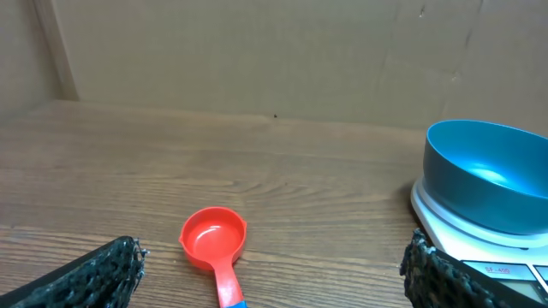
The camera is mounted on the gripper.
<question>Determine whether the round deep-blue bowl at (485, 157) is within 200 mm of the end-effector fingertips.
1) Yes 2) No</question>
<answer>2</answer>
<question>Do I correct left or right to get aligned with the red plastic scoop?
1) right 2) left</question>
<answer>2</answer>
<question>How far is the red plastic scoop beyond where the jaws currently end, along the gripper axis?
1) 38 mm 2) 77 mm 3) 154 mm</question>
<answer>3</answer>
<question>How far ahead of the fingertips, along the approach axis, is the white scale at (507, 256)?
1) 417 mm 2) 77 mm 3) 238 mm 4) 136 mm</question>
<answer>4</answer>
<question>How far do I shift left or right to line up with the white scale?
1) left 237 mm 2) right 237 mm</question>
<answer>2</answer>
